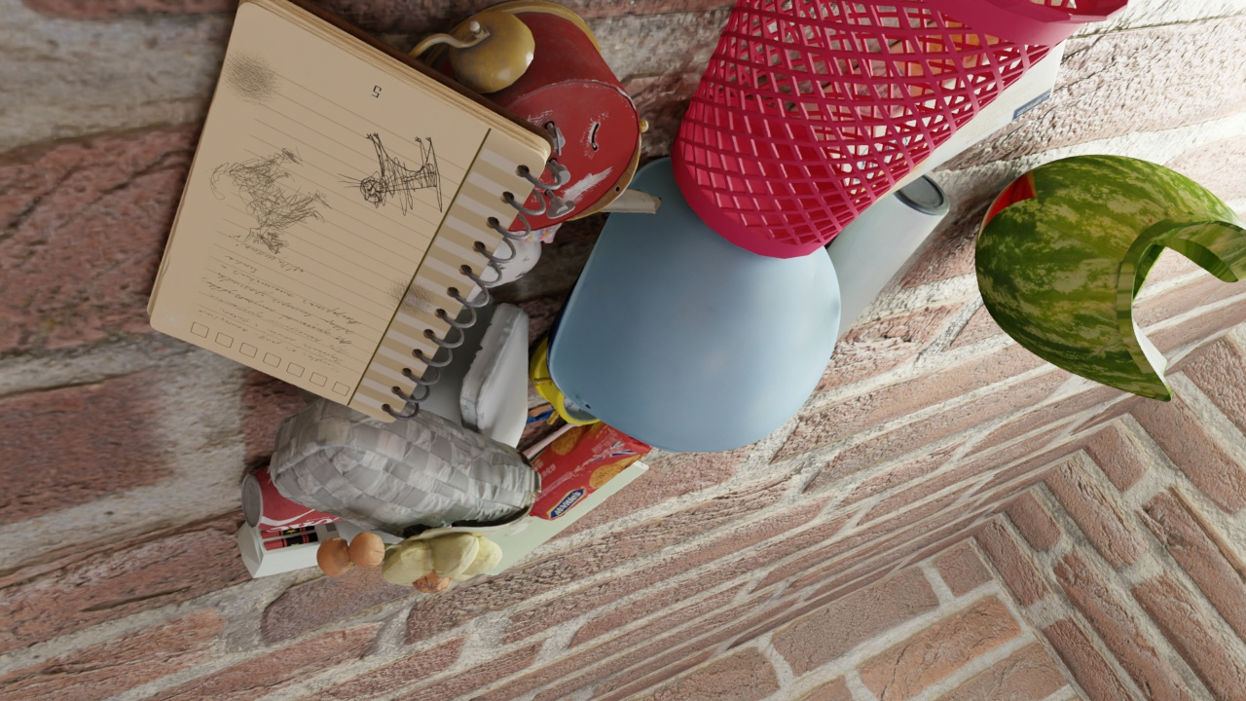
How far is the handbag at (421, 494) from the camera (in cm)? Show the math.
Edges: (269, 472), (534, 502)
Physical size ≈ 18.5 cm
Size in the image = √((534 − 269)² + (502 − 472)²) = 267 px
Focal length ≈ 890 px
Depth = focal length × physical size / size in the image = 890 × 18.5 / 267 = 61.7 cm
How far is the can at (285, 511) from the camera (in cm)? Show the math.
Edges: (258, 469), (332, 522)
Physical size ≈ 7.6 cm
Size in the image = √((332 − 258)² + (522 − 469)²) = 91 px
Depth = focal length × physical size / size in the image = 890 × 7.6 / 91 = 74.3 cm
